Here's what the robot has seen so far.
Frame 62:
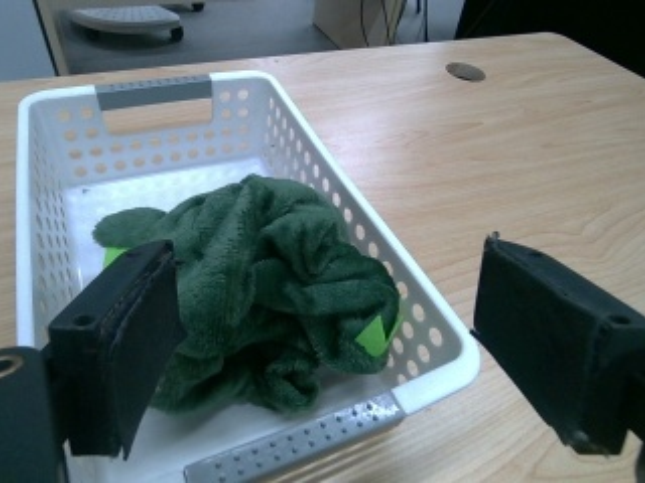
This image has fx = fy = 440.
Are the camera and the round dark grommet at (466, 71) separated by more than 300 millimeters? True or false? true
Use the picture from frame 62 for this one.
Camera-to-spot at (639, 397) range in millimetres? 69 millimeters
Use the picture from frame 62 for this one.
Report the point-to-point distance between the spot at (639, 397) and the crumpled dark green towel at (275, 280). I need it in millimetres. 148 millimeters
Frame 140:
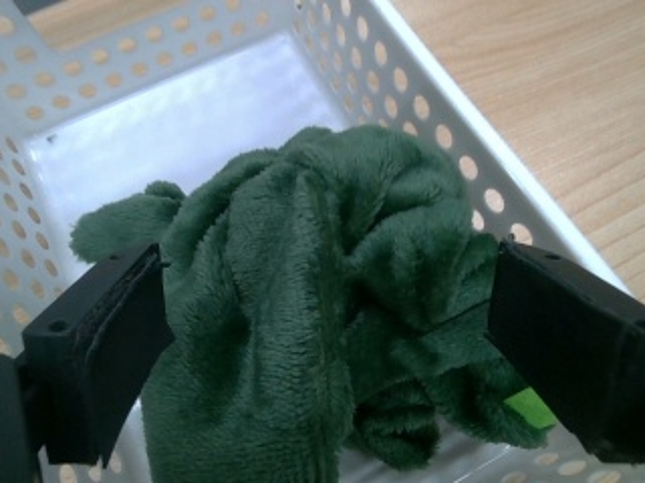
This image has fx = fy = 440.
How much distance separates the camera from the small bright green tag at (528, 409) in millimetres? 134 millimeters
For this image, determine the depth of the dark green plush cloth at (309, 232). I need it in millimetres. 107 millimeters
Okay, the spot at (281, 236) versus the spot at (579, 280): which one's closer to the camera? the spot at (579, 280)
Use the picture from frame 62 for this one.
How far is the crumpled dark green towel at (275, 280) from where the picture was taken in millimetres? 200 millimeters
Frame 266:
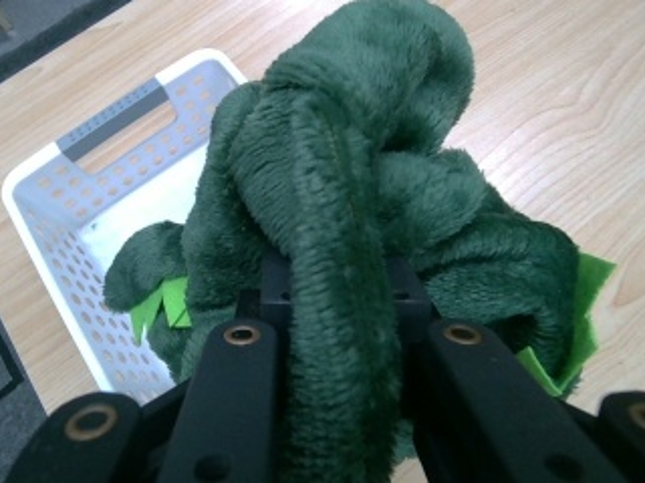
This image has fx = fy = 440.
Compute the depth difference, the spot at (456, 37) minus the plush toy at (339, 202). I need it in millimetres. 30 millimeters
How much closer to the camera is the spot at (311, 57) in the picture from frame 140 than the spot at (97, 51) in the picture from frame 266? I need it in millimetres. 159 millimeters
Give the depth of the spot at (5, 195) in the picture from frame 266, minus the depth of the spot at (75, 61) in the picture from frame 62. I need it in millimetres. -1295 millimeters
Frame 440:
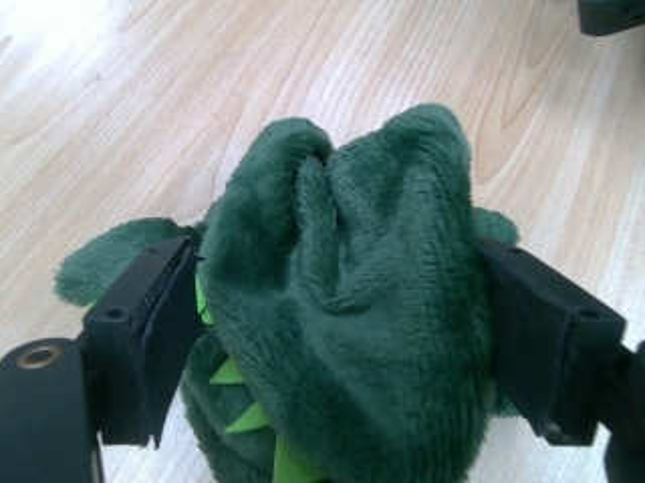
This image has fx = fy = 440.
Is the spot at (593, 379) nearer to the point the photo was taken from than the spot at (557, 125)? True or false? true
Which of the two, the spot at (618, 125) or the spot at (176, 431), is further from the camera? the spot at (618, 125)
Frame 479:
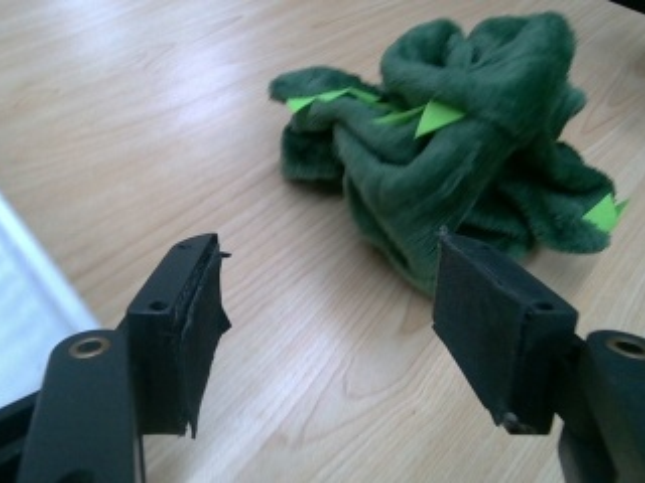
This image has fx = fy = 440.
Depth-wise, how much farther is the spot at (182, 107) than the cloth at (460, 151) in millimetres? 112 millimeters
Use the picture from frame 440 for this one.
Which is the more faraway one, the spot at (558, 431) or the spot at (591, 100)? the spot at (591, 100)
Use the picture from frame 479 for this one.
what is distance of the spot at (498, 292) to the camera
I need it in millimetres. 80 millimeters
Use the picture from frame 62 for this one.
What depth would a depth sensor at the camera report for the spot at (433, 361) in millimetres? 209 millimeters
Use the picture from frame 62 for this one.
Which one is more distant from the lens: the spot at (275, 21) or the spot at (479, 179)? the spot at (275, 21)
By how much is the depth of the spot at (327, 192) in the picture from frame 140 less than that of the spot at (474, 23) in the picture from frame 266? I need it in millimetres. 272 millimeters
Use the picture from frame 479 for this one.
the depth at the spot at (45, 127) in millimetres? 270 millimeters
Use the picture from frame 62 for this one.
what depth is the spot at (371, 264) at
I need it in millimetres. 225 millimeters
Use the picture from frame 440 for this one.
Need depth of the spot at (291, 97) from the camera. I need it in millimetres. 242 millimeters
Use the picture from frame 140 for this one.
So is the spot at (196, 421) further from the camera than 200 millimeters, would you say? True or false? false
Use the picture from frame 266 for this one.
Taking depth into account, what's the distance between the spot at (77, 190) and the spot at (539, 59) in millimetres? 377 millimeters
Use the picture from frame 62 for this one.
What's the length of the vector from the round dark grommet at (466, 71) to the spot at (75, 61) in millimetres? 1559 millimeters
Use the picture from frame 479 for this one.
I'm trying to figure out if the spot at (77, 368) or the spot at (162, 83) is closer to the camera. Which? the spot at (77, 368)
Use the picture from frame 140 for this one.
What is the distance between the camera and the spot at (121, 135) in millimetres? 217 millimeters
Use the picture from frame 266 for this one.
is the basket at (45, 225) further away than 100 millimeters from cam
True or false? true
